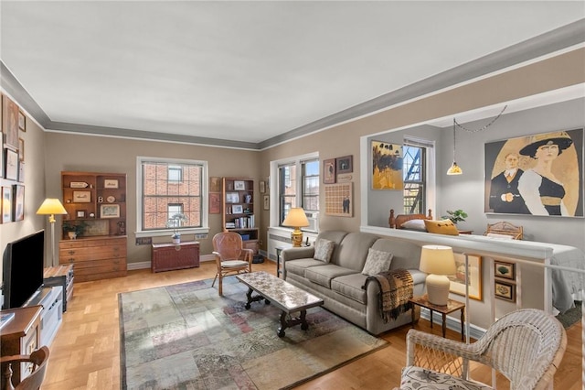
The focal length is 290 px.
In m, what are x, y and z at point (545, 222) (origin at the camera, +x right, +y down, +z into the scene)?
(3.97, 0.44, 4.52)

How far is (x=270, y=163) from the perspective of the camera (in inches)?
265

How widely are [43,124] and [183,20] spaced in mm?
4319

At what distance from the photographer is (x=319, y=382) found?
2.27 metres

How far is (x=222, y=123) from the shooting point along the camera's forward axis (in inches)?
204

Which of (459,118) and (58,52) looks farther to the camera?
(459,118)

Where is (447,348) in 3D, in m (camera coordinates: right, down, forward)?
(0.89, 0.88, 1.66)

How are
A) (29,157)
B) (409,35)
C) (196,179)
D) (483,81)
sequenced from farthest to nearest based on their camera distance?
(196,179) > (29,157) > (483,81) > (409,35)

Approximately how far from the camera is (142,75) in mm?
3113

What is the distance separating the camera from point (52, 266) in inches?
171

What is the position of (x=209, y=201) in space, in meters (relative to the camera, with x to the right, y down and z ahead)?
(-1.87, 0.16, 6.51)

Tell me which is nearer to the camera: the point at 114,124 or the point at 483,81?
the point at 483,81

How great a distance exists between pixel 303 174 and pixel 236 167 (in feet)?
6.05

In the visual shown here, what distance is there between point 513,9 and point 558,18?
0.44 m

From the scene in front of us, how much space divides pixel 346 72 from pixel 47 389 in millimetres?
3817

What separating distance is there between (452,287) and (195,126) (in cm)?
487

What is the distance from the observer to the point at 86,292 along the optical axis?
4.38 m

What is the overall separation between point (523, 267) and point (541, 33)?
2.02 meters

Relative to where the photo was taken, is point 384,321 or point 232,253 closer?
point 384,321

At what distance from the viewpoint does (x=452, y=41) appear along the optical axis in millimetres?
2451

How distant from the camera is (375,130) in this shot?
407 centimetres

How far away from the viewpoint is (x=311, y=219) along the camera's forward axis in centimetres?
567

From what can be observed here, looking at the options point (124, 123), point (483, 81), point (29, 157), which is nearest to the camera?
point (483, 81)
